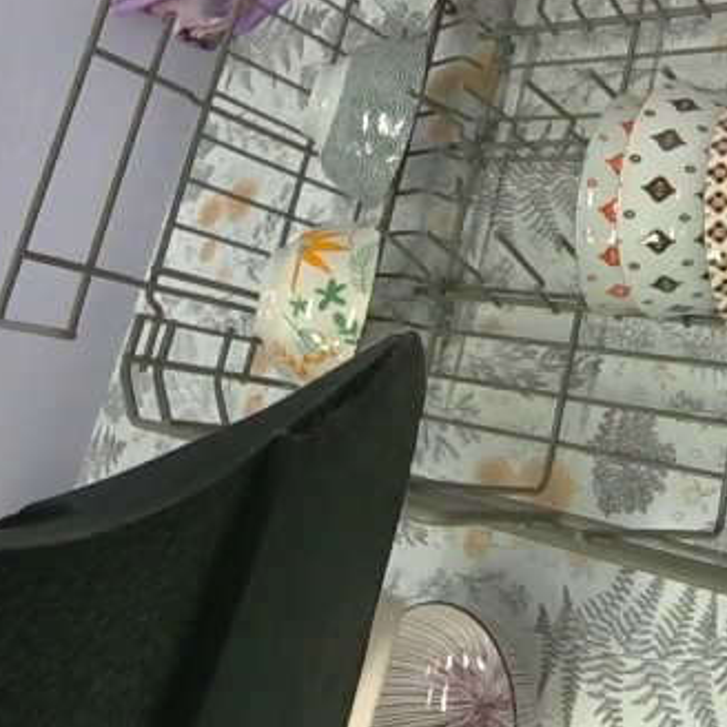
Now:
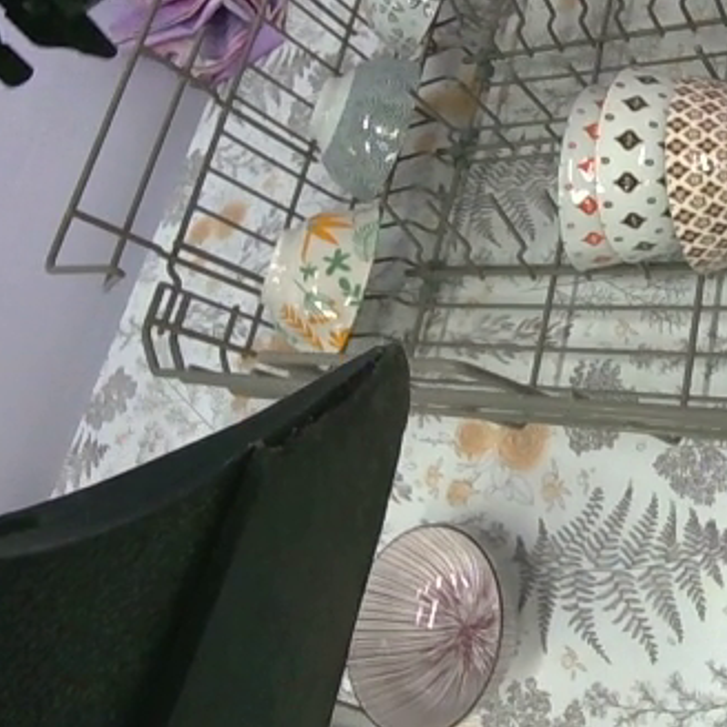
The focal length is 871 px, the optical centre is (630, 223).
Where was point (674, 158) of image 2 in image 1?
[716, 217]
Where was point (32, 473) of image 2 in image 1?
[57, 461]
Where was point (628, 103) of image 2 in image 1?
[659, 139]
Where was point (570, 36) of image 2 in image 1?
[600, 11]
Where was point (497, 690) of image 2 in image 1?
out of view
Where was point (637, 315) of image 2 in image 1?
[675, 361]
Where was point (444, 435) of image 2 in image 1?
[461, 474]
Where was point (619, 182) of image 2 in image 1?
[647, 242]
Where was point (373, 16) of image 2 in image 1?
out of view
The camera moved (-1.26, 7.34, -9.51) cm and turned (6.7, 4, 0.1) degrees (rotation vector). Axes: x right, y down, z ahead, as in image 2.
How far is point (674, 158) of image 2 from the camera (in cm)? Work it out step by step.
Match in image 1: (716, 217)
Lens distortion: small
Without the rotation = (716, 217) rotated by (-6.7, -4, -0.1) degrees = (655, 319)
Disparity in y = 319 - 158 = 161 px
Pixels from centre = 319 - 223 = 96 px
Depth = (focal length * move down - pixels from centre * move ahead) / disparity = (871 * 7.34 - 96 * (-9.51)) / 161 = (6393.14 - (-912.96)) / 161 = 7306.1 / 161 = 45.4 cm
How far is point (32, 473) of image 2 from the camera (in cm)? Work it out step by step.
Match in image 1: (57, 461)
Lens distortion: too large to triangulate
Estimated depth ~ 82.8 cm
